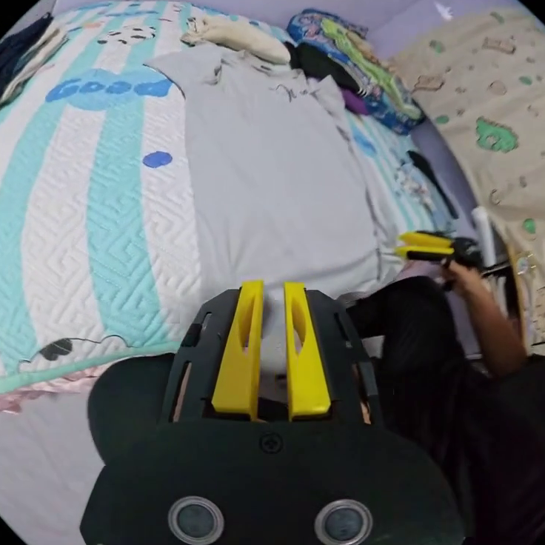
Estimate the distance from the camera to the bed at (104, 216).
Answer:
8.8 inches
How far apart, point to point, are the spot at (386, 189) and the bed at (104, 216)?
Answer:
33.1 inches
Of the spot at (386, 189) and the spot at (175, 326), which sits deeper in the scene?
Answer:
the spot at (386, 189)
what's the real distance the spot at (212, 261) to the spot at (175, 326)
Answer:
4.2 inches
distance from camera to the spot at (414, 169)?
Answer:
35.5 inches
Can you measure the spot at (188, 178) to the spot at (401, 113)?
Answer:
60.6 inches
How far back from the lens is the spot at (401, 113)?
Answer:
39.5 inches
